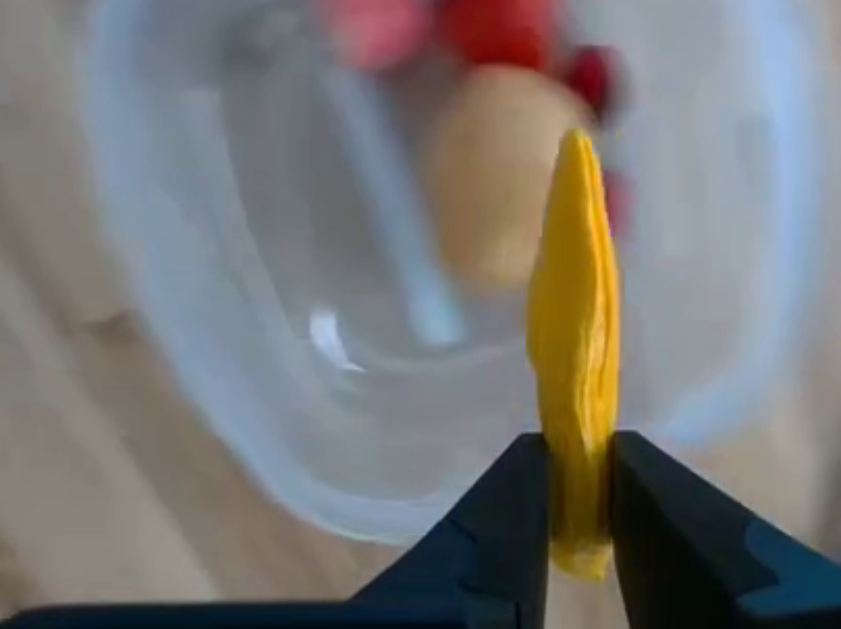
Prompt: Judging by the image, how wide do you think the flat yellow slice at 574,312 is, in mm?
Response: 14

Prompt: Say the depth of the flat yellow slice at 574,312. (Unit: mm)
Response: 103

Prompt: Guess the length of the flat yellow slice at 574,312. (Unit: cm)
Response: 7.1

